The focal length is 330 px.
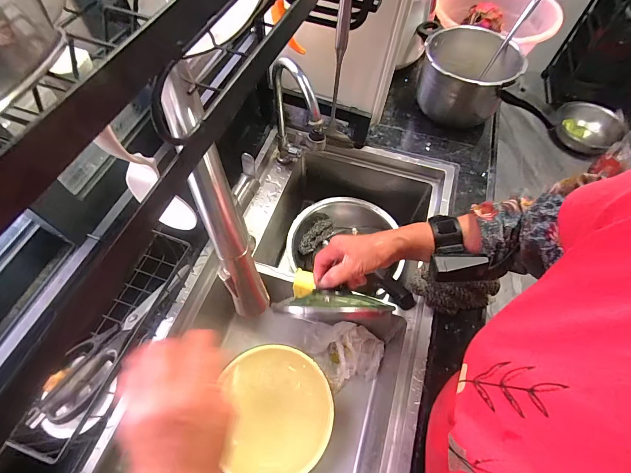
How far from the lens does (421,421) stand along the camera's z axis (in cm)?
49.4

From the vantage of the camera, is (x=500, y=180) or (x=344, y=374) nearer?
(x=344, y=374)

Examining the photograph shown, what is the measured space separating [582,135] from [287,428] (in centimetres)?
193.1

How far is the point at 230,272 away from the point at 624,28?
6.508ft

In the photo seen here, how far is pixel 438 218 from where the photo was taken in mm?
451

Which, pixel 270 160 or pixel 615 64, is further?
pixel 615 64

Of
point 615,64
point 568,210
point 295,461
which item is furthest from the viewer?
point 615,64

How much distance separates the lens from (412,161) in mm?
735

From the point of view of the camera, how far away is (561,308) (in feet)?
0.84

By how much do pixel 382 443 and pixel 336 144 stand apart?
0.59 m

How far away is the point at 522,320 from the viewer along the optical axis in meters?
0.28

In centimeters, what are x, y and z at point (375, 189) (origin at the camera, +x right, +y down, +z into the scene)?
(15.9, -12.5, 87.0)

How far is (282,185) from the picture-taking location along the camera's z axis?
2.435 feet

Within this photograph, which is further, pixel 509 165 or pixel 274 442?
pixel 509 165

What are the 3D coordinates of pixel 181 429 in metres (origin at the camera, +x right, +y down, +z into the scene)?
(-0.099, 0.143, 0.243)

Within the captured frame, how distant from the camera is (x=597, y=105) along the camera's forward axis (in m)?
1.64

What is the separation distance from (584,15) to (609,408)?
2.26 m

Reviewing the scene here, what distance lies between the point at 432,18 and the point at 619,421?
0.90 metres

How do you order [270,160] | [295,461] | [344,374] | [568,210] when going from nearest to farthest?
[568,210], [295,461], [344,374], [270,160]

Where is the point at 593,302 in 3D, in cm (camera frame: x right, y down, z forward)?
(19.8, 4.7, 23.4)

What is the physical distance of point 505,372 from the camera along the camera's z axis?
0.27 meters

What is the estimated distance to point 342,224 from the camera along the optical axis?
885 mm

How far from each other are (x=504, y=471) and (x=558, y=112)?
1.98 meters
